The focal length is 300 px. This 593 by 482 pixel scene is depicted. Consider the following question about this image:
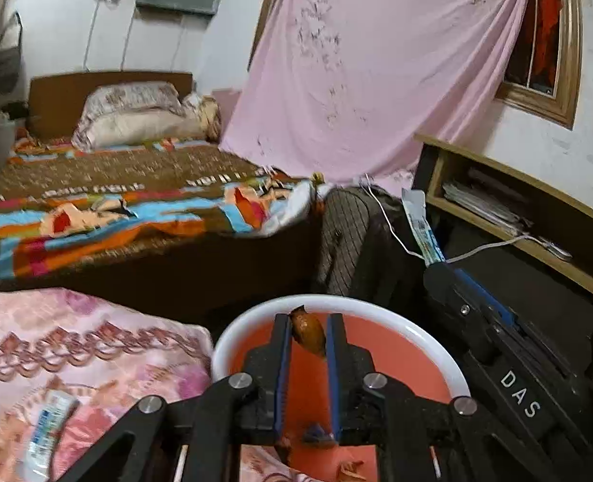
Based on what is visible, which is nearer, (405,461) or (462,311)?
(405,461)

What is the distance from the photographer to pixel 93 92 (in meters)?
1.62

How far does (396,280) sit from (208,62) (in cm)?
230.3

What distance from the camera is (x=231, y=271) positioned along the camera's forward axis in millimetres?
721

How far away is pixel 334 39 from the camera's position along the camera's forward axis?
115.0 cm

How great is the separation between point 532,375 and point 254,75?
183.3 centimetres

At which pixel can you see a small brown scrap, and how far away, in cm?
(309, 334), 11.8 cm

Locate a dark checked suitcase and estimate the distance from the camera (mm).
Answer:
(355, 244), 807 mm

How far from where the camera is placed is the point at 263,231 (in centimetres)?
72.4

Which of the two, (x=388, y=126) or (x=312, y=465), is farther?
(x=388, y=126)

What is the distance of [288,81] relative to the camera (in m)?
1.39

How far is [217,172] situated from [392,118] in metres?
0.73

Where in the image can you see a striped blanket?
(119, 215)

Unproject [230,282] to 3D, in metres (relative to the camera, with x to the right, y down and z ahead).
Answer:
(-0.169, 0.104, 0.733)

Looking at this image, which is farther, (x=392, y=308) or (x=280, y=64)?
(x=280, y=64)

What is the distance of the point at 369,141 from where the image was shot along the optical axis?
1106 millimetres

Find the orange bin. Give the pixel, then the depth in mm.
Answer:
[339, 304], 386 mm

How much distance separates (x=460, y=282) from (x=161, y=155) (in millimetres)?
1542

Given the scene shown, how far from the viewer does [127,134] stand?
1528mm

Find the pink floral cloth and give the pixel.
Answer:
[72, 354]

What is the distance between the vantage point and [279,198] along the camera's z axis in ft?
3.14

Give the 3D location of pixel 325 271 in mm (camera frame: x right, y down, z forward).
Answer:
(89, 93, 887)
